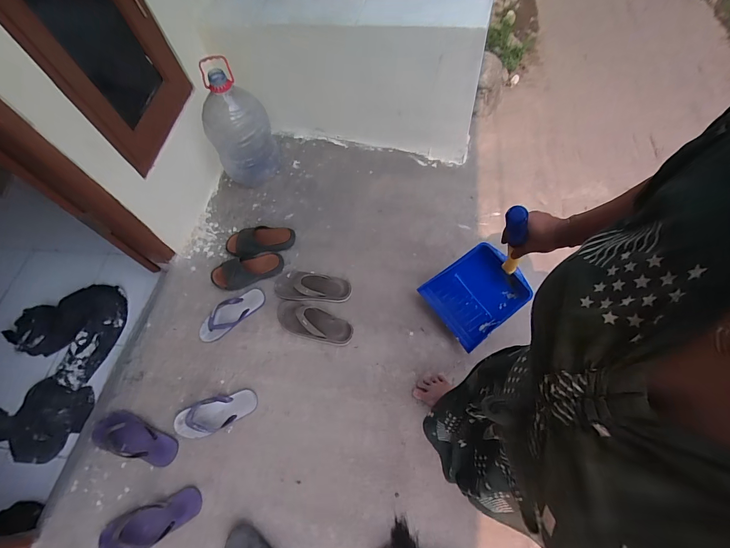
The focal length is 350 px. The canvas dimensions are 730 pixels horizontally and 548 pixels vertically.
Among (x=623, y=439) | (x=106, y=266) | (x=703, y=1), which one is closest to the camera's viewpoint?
(x=623, y=439)

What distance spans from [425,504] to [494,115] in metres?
1.605

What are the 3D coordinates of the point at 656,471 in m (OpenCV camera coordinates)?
(0.160, 0.108, 0.191)

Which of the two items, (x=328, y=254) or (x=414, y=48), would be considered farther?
(x=328, y=254)

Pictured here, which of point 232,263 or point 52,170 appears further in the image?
point 232,263

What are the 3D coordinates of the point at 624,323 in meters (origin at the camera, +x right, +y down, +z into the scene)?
(0.175, 0.033, 0.236)

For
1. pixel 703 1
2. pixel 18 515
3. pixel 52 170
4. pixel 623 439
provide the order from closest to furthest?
pixel 623 439, pixel 52 170, pixel 18 515, pixel 703 1

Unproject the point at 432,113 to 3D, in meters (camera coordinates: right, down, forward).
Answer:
(0.263, -0.624, 1.357)

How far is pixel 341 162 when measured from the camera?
4.971ft

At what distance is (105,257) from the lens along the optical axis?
1.459 meters

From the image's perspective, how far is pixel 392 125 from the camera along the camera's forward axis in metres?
1.365

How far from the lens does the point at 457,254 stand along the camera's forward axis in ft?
4.336

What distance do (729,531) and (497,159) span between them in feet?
5.179

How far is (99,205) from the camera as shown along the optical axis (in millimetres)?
1027

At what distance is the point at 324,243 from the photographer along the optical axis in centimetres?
133.9

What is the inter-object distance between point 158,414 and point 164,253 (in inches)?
21.58

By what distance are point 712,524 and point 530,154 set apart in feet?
5.595

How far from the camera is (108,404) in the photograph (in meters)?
1.077

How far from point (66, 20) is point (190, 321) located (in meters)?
0.961

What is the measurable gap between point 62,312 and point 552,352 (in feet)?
5.693

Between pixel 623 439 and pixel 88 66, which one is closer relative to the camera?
pixel 623 439

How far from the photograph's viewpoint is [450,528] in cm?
94.5

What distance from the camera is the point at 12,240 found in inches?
60.14
